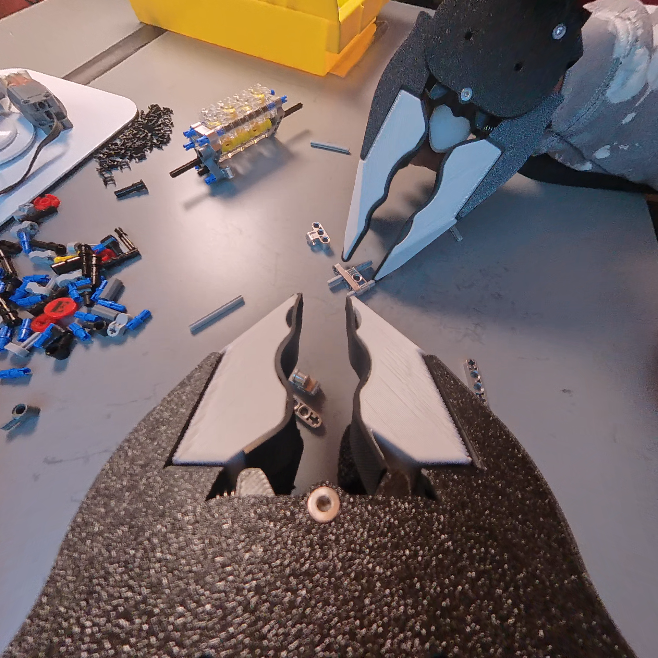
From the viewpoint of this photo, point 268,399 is 0.079 m away.
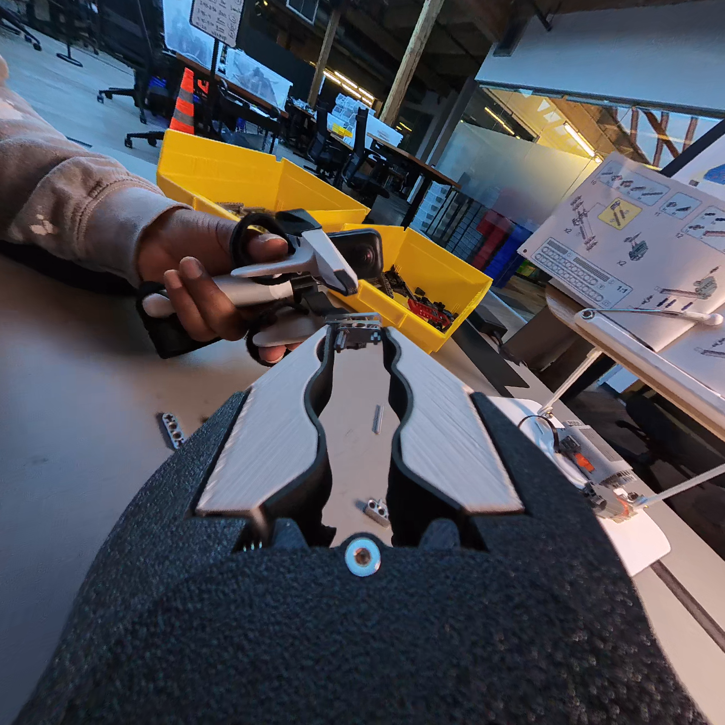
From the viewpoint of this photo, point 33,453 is 0.163 m away.
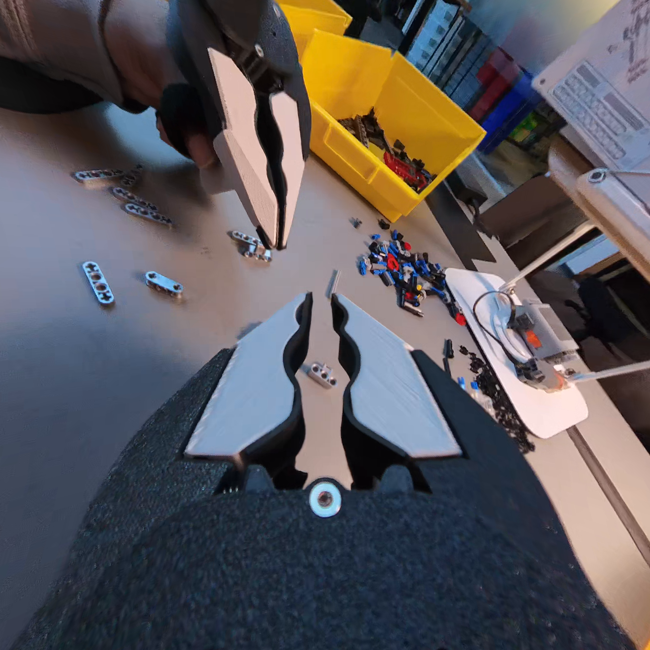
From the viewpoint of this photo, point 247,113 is 0.155 m away.
